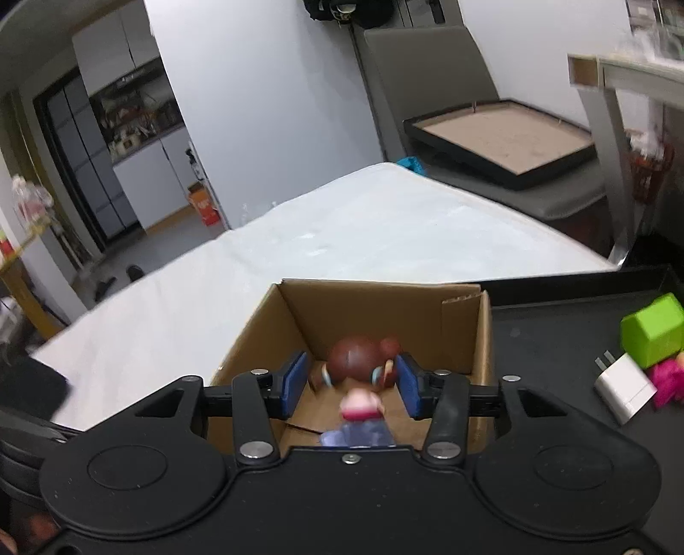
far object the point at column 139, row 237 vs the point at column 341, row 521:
the point at column 139, row 237
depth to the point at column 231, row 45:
1.07 m
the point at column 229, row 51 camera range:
1.08 m
